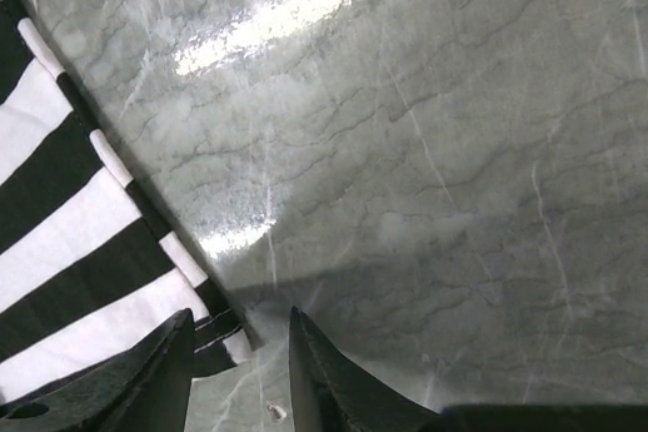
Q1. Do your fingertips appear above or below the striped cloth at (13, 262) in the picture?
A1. Below.

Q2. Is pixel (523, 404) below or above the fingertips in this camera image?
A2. Below.

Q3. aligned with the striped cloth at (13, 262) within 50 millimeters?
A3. no

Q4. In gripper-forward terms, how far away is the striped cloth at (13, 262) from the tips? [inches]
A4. About 1.7 inches.

